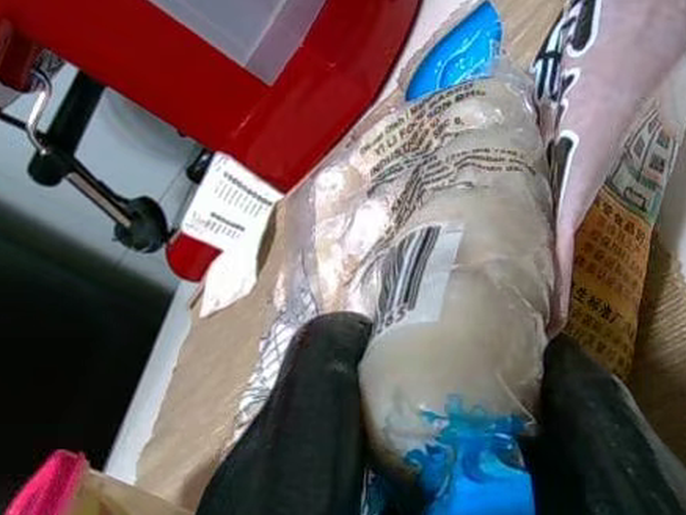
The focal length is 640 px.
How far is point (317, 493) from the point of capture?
0.201ft

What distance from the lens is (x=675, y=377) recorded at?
104 mm

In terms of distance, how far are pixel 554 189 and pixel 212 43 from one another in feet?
0.964

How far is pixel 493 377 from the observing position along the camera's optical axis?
0.069 meters

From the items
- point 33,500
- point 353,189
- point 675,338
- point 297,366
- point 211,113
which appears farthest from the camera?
point 211,113

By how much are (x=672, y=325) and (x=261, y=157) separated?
0.318 metres

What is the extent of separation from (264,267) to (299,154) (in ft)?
0.242

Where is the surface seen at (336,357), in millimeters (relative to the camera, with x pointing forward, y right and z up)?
(78, -1, -12)

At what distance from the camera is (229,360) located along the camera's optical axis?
13.28 inches

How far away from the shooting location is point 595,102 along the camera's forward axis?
0.370 feet

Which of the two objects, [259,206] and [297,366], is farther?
[259,206]

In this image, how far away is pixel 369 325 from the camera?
85 mm

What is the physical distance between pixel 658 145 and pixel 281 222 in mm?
286

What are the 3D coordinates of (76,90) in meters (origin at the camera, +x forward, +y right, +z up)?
(0.494, -0.201, 0.126)

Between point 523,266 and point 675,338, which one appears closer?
point 523,266

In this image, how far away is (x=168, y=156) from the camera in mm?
682

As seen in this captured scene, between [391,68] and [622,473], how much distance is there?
33.6cm

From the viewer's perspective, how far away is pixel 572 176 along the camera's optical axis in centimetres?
10.6

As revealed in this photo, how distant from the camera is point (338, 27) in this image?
14.11 inches

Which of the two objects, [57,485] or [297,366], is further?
[57,485]

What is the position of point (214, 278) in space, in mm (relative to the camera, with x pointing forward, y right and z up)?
(429, -86, -15)

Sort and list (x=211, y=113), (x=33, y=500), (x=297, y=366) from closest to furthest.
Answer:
(x=297, y=366), (x=33, y=500), (x=211, y=113)
